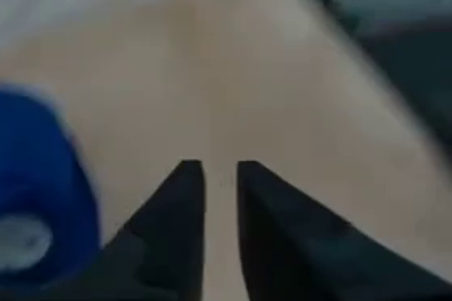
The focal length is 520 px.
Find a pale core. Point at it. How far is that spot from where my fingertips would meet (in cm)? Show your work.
Where the fingertips would meet: at (220, 186), depth ≈ 11.0 cm
Pale core: at (4, 243), depth ≈ 16.7 cm
Forward = object depth - fingertip depth = 16.7 - 11.0 = 5.7 cm
Right of the fingertips ≈ -6.4 cm
Down from the fingertips ≈ 2.9 cm
Straight-line distance = sqrt(forward^2 + right^2 + down^2) = sqrt(5.7^2 + (-6.4)^2 + 2.9^2) = 9.0 cm
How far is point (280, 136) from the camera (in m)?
0.269
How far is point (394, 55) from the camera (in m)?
0.344
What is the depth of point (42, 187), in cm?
17.0
